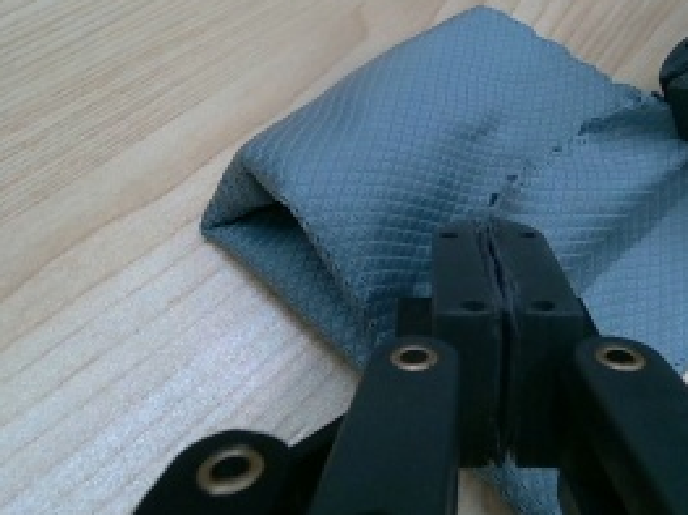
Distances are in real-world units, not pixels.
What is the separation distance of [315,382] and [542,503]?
5.4 cm

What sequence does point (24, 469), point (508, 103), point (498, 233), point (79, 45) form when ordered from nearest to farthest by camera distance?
point (498, 233) → point (24, 469) → point (508, 103) → point (79, 45)

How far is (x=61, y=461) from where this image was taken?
0.120 meters

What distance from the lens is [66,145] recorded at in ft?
0.534

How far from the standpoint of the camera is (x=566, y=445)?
0.071 meters

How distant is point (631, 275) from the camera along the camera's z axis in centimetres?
12.9

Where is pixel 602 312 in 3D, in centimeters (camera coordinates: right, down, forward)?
(5.8, 1.2, 12.1)

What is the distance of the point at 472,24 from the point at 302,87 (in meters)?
0.057

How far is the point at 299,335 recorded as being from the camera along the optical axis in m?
0.133

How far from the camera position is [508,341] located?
3.07 inches

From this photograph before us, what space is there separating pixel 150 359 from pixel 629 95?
145mm

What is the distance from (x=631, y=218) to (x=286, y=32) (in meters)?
0.124

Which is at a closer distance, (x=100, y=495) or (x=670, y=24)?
(x=100, y=495)

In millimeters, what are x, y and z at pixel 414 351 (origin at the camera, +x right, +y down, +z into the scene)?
(9, 12, 73)

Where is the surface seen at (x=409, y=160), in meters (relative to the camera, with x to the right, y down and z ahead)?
(0.015, -0.022, 0.125)

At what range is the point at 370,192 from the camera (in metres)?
0.111

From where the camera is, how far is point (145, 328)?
0.134m

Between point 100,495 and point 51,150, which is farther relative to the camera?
point 51,150

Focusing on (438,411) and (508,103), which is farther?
(508,103)

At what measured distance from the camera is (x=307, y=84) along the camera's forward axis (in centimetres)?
17.6

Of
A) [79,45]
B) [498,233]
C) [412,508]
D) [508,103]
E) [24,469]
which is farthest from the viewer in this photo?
[79,45]

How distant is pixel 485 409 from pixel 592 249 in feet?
0.219

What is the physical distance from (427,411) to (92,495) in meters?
0.083
